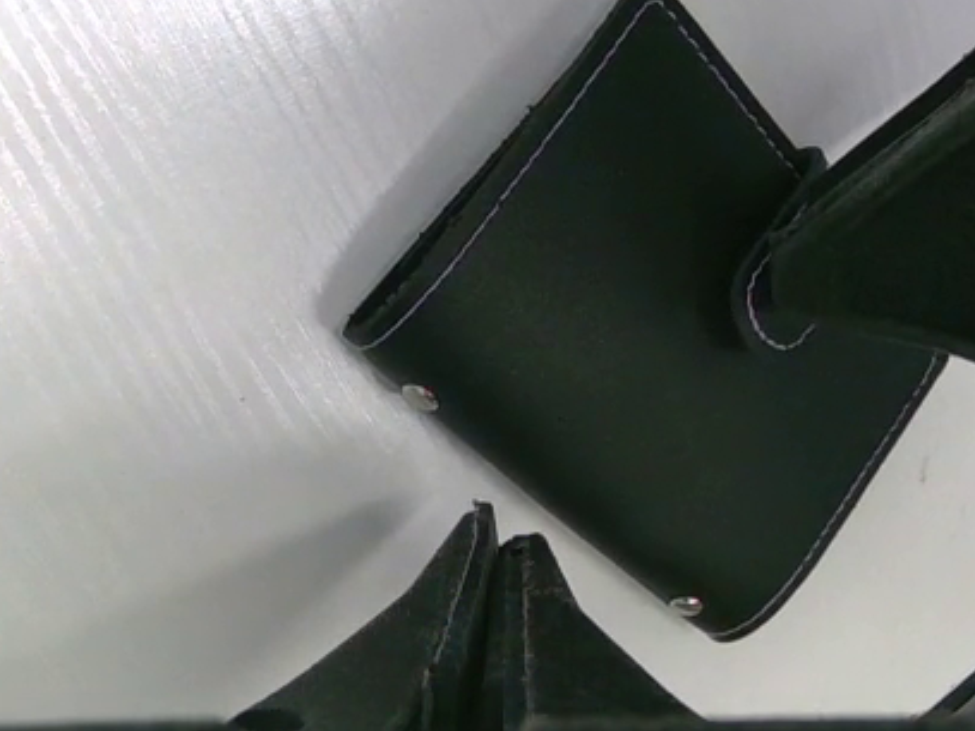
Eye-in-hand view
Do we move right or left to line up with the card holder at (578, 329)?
right
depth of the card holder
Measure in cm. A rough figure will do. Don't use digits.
sixteen centimetres
